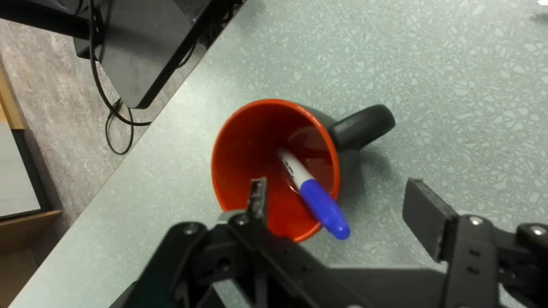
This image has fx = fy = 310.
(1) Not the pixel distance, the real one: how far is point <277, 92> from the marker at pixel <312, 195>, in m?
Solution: My estimate is 0.138 metres.
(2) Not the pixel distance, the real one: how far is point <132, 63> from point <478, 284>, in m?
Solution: My estimate is 0.372 metres.
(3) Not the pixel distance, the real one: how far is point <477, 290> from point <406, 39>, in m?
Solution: My estimate is 0.193 metres.
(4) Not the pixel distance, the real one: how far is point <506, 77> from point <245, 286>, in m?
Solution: My estimate is 0.202 metres.
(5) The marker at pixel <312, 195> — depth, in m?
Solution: The camera is 0.164 metres from the marker at pixel <312, 195>.
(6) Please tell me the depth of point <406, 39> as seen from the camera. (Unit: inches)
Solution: 8.8 inches or so.
